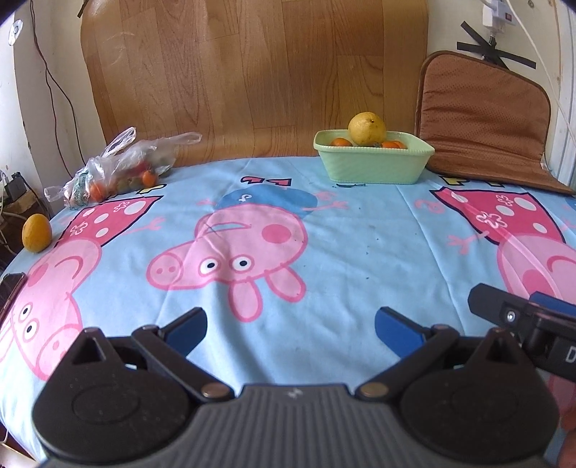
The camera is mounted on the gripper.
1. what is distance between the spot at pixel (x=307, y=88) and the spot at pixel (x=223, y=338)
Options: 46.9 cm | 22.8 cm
46.9 cm
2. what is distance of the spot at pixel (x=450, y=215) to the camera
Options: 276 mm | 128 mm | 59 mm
276 mm
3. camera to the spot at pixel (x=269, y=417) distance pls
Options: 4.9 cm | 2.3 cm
4.9 cm
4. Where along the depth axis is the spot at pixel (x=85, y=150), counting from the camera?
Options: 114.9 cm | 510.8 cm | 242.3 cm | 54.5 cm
54.5 cm
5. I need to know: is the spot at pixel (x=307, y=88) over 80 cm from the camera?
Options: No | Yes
No
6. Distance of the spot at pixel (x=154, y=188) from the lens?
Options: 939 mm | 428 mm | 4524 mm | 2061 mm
428 mm
